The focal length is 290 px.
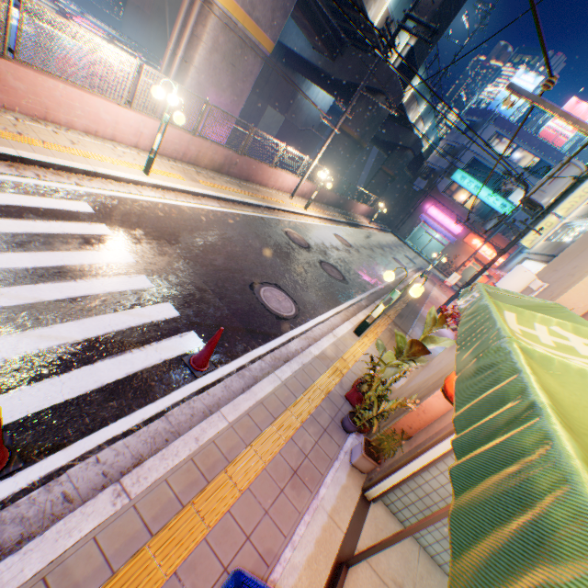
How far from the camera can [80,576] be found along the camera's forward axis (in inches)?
88.5

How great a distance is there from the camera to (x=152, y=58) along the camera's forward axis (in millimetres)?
21906

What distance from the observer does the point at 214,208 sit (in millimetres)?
9883

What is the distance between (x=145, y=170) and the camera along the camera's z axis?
8.20m

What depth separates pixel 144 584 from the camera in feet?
7.89

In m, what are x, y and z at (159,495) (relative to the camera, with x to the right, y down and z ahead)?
(-1.33, 2.00, 2.91)

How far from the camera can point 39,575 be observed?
214 cm

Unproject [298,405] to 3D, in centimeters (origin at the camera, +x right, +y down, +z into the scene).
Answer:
(7, 187, 492)

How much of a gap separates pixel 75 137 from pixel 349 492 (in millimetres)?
9940

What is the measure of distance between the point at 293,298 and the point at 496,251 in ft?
31.9

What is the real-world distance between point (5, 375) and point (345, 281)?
34.2 feet

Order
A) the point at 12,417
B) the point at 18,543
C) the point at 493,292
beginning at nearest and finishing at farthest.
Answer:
1. the point at 18,543
2. the point at 12,417
3. the point at 493,292

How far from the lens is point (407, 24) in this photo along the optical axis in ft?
58.5

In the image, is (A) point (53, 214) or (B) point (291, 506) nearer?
(B) point (291, 506)

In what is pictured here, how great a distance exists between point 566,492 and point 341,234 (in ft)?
61.2

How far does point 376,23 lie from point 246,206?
522 inches

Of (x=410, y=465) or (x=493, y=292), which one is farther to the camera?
(x=410, y=465)

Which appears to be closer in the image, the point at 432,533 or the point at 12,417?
the point at 12,417

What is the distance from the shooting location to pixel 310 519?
11.8ft

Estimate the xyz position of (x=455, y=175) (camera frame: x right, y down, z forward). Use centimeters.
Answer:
(1865, -1365, 3400)

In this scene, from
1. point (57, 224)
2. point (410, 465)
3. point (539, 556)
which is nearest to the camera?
point (539, 556)

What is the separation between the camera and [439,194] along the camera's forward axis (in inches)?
1382

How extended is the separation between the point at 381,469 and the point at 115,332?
14.3 feet
